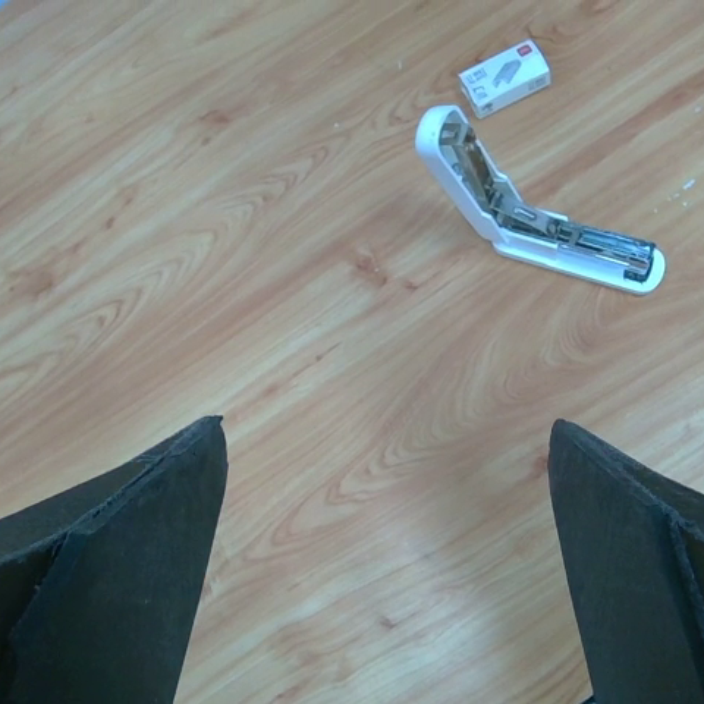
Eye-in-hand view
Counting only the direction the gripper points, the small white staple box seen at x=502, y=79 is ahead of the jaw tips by 33.1 centimetres.
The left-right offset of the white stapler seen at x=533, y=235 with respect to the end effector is 8.6 centimetres right.
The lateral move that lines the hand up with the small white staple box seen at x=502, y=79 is 7.5 centimetres right.
